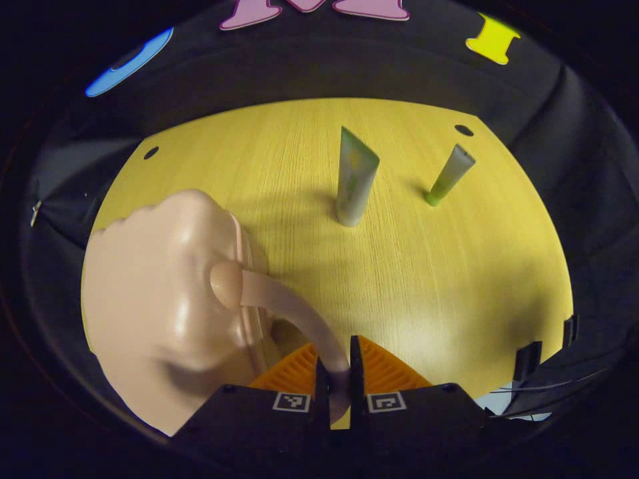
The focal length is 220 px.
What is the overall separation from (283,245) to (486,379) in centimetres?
36.9

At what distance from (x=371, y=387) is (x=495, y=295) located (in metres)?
0.27

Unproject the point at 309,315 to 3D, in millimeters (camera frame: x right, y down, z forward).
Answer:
(-6, 48, 112)

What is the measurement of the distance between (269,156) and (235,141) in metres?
0.11

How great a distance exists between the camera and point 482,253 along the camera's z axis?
0.797 ft

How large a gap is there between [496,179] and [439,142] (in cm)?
14.8

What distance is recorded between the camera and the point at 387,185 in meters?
0.29

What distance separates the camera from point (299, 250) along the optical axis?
10.37 inches

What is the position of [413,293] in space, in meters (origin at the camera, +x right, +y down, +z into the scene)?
(0.112, 0.075, 0.232)

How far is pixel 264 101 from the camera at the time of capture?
43.8cm

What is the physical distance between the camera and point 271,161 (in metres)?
0.33

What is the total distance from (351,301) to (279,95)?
21.71 inches

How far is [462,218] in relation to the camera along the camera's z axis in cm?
26.7

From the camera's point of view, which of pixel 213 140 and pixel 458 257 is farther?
pixel 213 140

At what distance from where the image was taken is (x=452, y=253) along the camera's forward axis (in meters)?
0.25

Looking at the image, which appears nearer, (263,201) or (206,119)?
(263,201)

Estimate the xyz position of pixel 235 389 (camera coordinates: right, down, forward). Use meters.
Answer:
(-0.040, 0.075, 0.068)

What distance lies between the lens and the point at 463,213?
0.885 feet

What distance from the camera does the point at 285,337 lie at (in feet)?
0.71

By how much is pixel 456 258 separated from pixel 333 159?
25.2 cm
